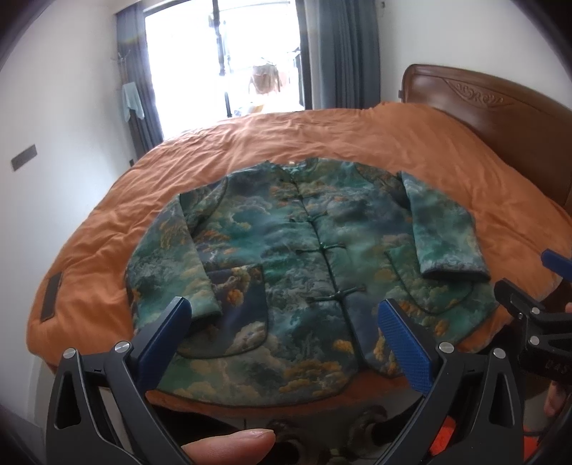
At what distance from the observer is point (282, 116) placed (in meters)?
1.35

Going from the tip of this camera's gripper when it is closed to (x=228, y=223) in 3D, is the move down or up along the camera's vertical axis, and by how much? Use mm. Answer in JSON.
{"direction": "up", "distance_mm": 64}

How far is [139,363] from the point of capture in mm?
58

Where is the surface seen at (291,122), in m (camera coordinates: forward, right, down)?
(1.162, 0.040, -0.662)

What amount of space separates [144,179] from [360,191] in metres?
0.81

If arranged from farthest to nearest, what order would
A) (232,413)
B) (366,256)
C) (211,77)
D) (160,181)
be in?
(211,77), (160,181), (366,256), (232,413)

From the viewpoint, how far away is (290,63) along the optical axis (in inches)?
86.54

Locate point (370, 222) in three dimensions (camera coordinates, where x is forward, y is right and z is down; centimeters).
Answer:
(41.3, 17.1, -2.9)

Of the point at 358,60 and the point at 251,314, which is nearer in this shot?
the point at 251,314

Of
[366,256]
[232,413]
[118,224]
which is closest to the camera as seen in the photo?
[232,413]

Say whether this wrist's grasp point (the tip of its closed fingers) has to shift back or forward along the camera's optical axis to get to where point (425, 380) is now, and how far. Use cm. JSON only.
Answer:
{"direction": "back", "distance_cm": 7.6}

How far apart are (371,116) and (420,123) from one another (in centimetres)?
41.5

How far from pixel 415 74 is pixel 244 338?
215.0 cm

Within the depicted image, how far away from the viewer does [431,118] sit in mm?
953

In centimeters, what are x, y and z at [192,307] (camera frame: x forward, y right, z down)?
(26.2, -12.0, 9.3)

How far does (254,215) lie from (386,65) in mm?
2530

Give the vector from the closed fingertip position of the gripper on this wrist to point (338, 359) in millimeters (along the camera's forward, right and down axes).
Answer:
(91, 62, 106)

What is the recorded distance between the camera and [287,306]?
28.5 centimetres

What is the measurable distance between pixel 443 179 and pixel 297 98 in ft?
8.33

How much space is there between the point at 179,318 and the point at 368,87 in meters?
2.80

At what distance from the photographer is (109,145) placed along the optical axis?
1.58 metres

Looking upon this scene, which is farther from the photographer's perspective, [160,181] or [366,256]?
[160,181]

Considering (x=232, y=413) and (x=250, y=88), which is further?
(x=250, y=88)

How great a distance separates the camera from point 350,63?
1792mm

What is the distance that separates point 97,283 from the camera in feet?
1.10

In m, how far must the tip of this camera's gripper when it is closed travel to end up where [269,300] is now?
0.17

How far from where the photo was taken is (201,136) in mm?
1120
